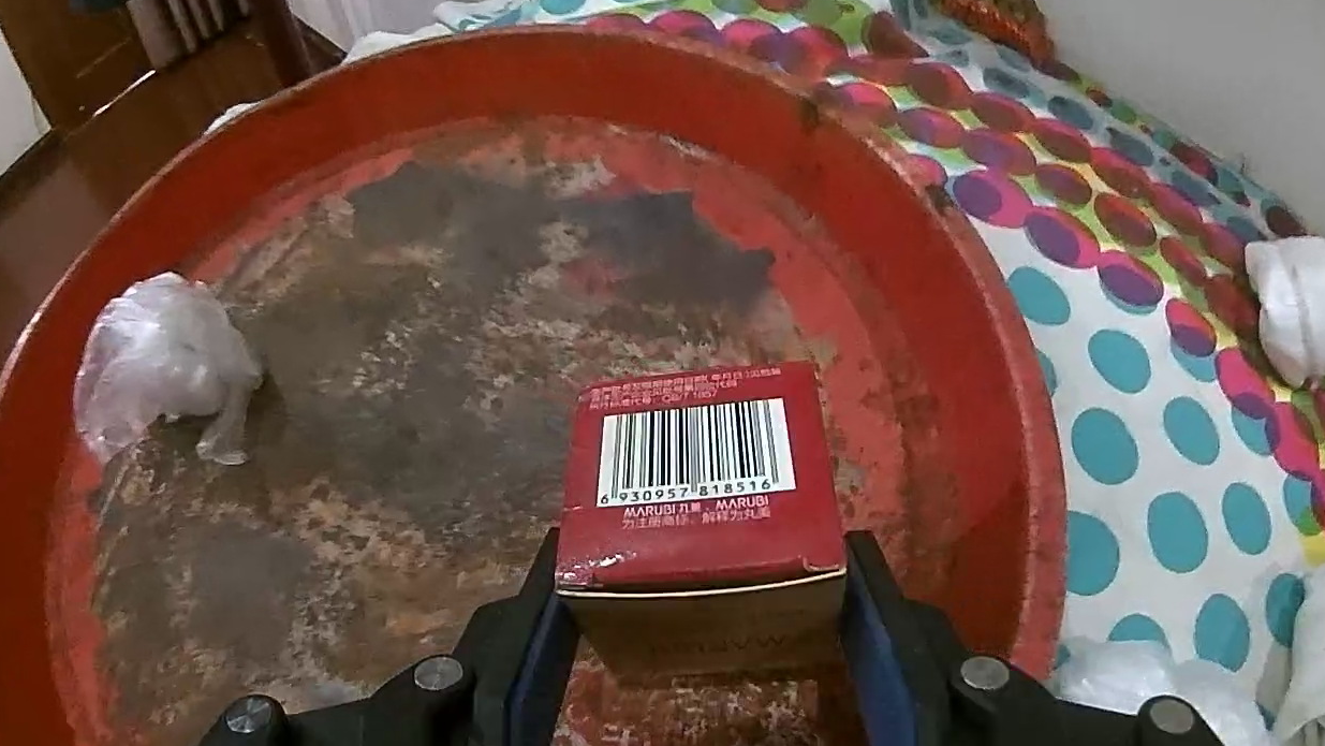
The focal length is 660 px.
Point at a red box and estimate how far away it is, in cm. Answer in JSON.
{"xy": [701, 518], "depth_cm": 9.8}
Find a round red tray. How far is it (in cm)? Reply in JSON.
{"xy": [439, 237], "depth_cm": 20.7}
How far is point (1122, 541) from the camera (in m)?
0.150
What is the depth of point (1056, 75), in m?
0.281
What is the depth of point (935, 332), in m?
0.166
